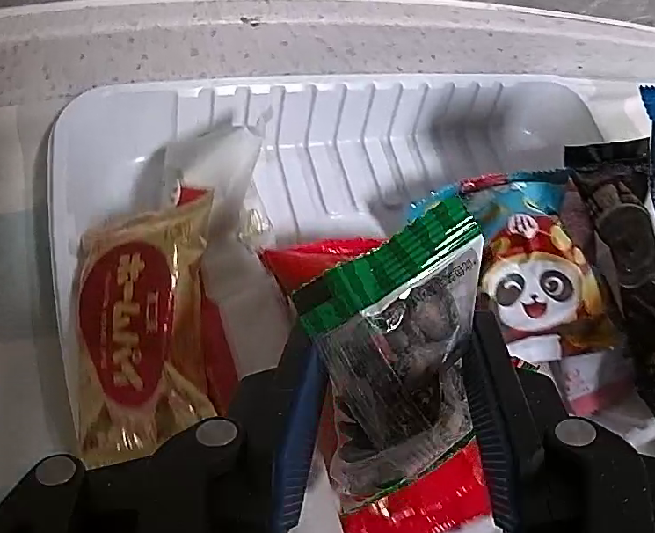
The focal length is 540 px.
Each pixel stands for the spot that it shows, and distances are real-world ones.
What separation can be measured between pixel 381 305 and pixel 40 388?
0.141m

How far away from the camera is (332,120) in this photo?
241 mm

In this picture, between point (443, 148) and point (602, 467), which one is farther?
point (443, 148)

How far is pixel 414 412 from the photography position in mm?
114

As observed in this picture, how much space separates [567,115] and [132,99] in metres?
0.226

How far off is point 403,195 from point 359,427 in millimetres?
156

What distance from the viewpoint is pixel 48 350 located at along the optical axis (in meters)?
0.182

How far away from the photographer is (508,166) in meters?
0.278

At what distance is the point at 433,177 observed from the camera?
261mm

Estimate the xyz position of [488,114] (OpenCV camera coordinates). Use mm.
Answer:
(84, -79, 270)

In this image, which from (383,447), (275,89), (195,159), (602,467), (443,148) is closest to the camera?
(602,467)

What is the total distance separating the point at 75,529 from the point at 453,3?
0.253m

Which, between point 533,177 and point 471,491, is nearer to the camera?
point 471,491

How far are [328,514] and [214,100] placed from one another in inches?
6.29

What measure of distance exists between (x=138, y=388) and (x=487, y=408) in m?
0.094

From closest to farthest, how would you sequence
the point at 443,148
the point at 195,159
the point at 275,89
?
1. the point at 195,159
2. the point at 275,89
3. the point at 443,148

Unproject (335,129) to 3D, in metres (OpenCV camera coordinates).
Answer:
(0.003, -0.062, 0.244)

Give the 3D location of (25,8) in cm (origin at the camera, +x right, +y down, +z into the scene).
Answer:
(-11.8, -9.2, 16.7)

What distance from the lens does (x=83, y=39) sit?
178mm

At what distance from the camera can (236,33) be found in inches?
7.90

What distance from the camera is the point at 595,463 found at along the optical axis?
0.226ft

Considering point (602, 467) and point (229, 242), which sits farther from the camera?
point (229, 242)

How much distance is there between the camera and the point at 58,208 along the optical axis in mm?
175
